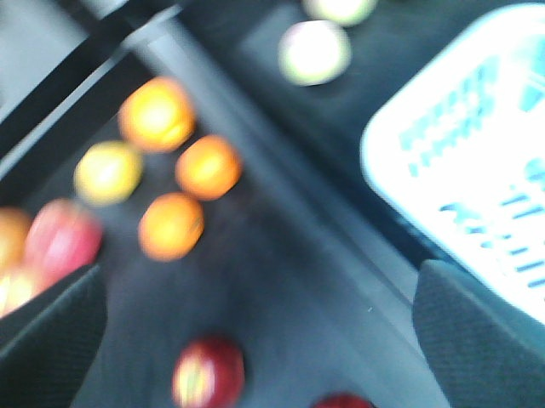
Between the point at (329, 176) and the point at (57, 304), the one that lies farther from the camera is the point at (329, 176).
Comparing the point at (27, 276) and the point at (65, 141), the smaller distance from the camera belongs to the point at (27, 276).
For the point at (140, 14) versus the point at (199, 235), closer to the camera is the point at (199, 235).
